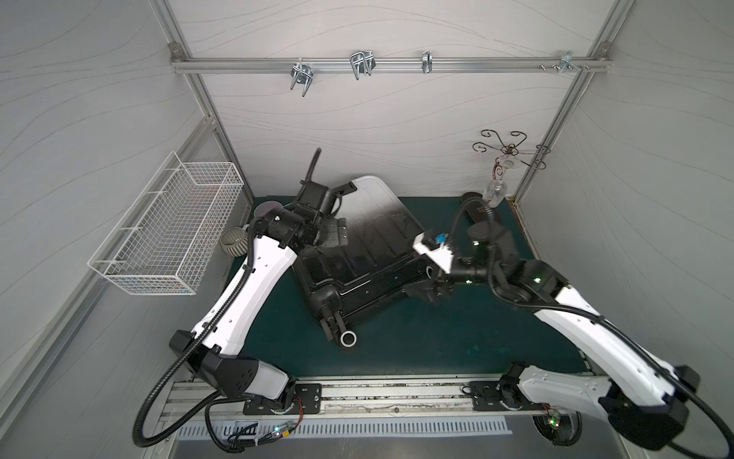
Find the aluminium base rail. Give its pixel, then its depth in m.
(337, 396), 0.767 m
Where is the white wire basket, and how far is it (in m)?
(178, 225), 0.732 m
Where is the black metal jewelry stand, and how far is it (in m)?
(475, 207), 1.185 m
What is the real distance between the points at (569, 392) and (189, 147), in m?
1.109
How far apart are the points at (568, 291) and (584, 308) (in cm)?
3.2
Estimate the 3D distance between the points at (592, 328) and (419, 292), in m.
0.280
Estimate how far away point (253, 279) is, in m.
0.438
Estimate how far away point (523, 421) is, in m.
0.725
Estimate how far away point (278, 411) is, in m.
0.708
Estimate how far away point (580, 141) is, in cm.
91.9
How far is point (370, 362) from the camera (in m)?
0.820
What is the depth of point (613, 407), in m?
0.451
